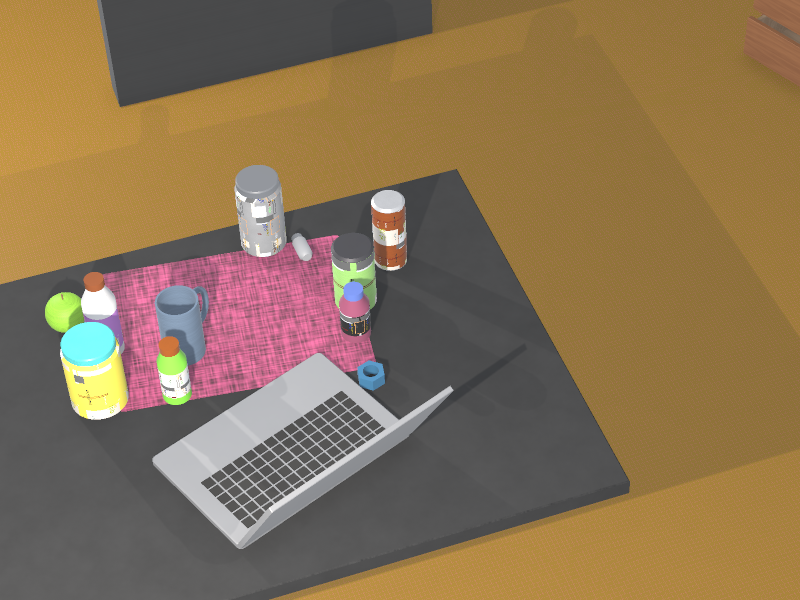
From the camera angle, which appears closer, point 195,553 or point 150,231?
point 195,553

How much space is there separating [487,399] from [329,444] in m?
0.25

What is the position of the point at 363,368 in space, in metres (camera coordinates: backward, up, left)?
(-2.861, -0.104, 0.055)

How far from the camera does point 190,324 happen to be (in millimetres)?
2846

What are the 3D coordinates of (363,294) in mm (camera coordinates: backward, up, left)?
(-2884, 8, 56)

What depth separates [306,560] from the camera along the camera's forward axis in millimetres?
2637

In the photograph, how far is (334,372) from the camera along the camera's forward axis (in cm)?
286.7

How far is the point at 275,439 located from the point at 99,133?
67.48 inches

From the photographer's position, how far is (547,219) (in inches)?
159.90

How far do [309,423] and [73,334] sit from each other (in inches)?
14.57

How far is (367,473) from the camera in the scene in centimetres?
274.3

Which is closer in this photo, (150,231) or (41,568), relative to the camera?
(41,568)

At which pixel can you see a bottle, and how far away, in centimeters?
(355, 313), 287.9 centimeters

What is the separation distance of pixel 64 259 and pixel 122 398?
1.25 metres

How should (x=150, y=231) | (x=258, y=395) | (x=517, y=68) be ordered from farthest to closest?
1. (x=517, y=68)
2. (x=150, y=231)
3. (x=258, y=395)

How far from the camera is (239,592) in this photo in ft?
8.54

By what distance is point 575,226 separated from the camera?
4.04 meters

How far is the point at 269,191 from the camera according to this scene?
9.743 ft

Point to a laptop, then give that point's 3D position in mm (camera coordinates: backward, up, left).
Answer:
(284, 448), at (-2764, -217, 169)
